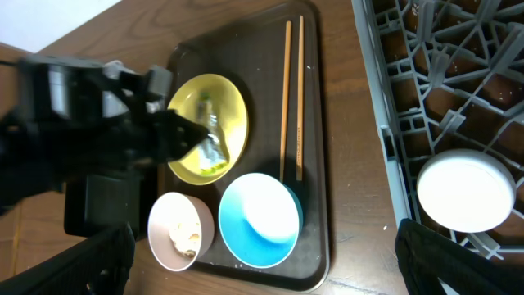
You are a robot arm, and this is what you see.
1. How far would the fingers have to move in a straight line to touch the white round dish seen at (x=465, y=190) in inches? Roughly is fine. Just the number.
7
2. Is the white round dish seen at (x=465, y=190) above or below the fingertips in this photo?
above
